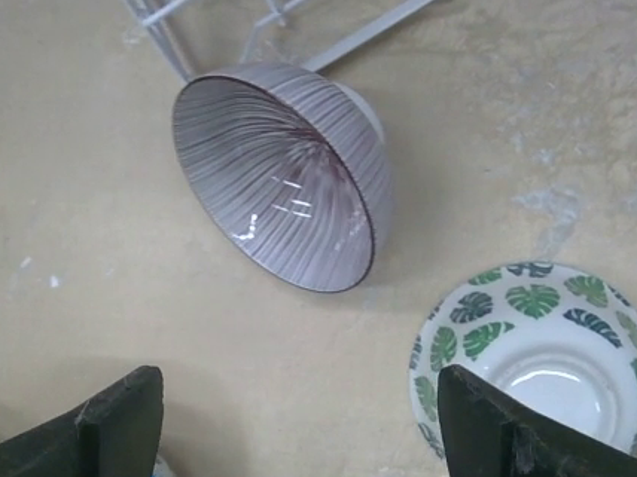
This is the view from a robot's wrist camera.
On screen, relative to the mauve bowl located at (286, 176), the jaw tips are lower.
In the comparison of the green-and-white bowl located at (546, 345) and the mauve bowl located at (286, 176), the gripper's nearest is the green-and-white bowl.
